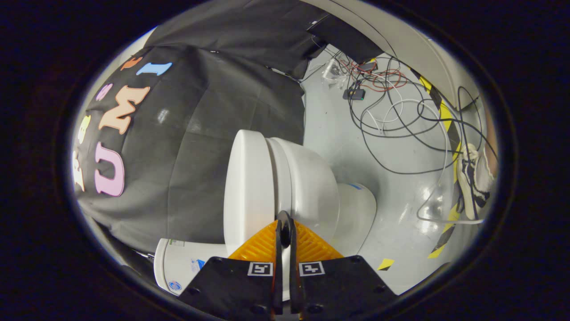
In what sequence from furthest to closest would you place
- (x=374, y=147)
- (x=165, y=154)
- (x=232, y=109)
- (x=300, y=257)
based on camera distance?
(x=232, y=109) > (x=165, y=154) > (x=374, y=147) > (x=300, y=257)

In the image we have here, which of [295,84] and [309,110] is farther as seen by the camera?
[295,84]

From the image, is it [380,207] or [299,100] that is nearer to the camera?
[380,207]

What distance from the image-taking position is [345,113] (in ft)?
1.79

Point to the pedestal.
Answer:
[358,211]

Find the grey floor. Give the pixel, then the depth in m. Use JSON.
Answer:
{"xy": [329, 129], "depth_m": 0.633}

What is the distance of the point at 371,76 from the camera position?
1.297 feet

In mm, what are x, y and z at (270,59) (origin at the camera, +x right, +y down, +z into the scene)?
(-121, -861, 749)

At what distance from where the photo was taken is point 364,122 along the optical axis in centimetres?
45.7

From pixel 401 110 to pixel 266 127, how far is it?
683 mm

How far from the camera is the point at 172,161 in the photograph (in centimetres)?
51.9

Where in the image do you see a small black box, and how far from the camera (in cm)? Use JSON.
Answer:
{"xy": [354, 94], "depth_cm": 48.4}

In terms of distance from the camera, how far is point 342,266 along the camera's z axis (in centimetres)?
6.0

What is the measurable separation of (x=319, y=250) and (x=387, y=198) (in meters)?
0.37

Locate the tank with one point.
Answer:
[178,267]

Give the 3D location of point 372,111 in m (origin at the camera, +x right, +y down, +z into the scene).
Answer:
(0.299, -0.224, 0.419)

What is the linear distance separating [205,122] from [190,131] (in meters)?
0.10

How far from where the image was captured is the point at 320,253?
84 mm

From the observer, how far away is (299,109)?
924mm

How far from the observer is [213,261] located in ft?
0.20

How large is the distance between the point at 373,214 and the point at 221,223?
65.2cm
